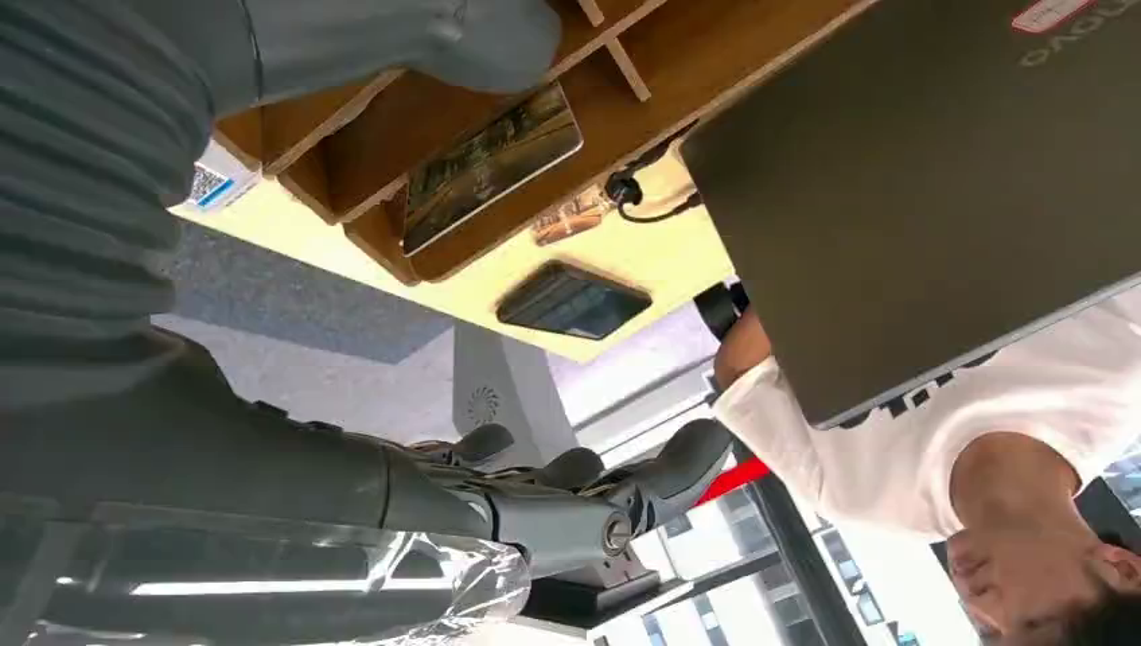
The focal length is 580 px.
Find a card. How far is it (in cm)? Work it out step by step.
Pixel: (491, 162)
Edges: (406, 215), (571, 112)
Apparent span = sqrt((571 - 406)**2 + (215 - 112)**2) = 195 px
Physical span ~ 5.3 cm
Depth = focal length * physical span / apparent span = 580 * 5.3 / 195 = 15.8 cm
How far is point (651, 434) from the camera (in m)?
3.77
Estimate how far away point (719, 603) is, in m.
3.49
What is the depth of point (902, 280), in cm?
22.6
